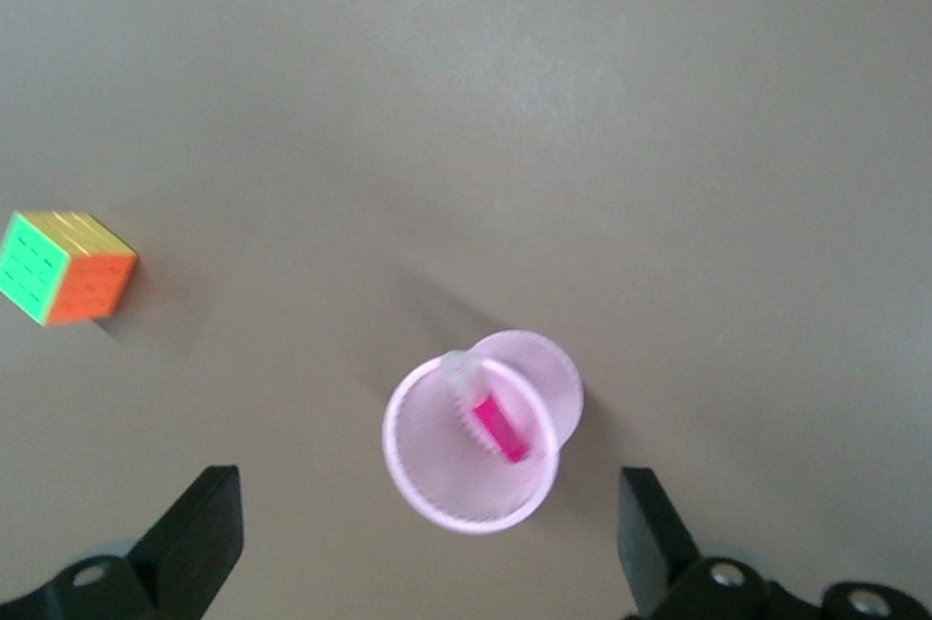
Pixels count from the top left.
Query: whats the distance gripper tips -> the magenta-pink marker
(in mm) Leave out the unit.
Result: 144
